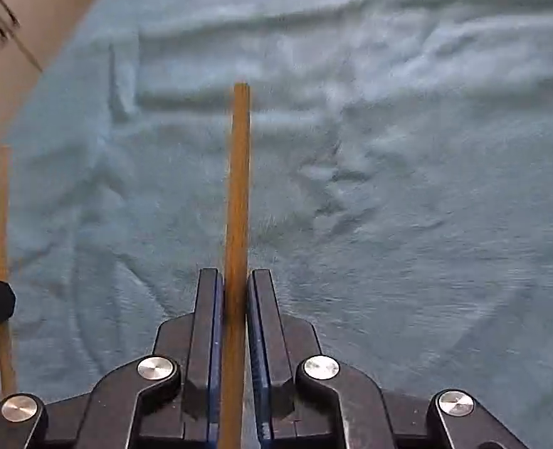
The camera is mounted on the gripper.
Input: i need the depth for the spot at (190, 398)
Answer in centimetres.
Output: It's about 8 centimetres away.
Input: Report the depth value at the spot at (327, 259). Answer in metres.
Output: The camera is 0.21 metres from the spot at (327, 259).
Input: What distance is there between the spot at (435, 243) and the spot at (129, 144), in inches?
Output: Estimated: 8 inches.
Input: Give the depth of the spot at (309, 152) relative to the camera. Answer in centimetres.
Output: It's roughly 24 centimetres from the lens.
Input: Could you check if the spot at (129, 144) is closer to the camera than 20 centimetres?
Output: no
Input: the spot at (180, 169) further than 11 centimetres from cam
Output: yes
